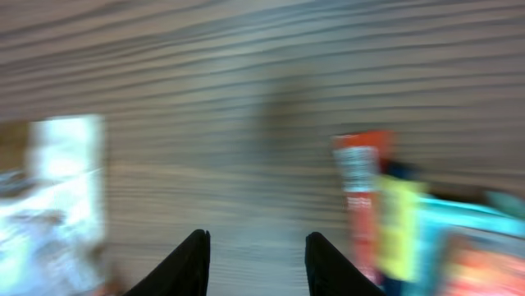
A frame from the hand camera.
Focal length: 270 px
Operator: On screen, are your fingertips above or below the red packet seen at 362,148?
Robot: The fingertips appear below the red packet seen at 362,148 in the picture.
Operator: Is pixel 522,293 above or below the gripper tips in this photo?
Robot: Pixel 522,293 appears below the gripper tips in the photo.
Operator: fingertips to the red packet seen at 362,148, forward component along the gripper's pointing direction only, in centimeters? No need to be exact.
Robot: About 11cm along the axis.
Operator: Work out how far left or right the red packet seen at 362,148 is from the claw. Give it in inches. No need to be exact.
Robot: 3in right, roughly.
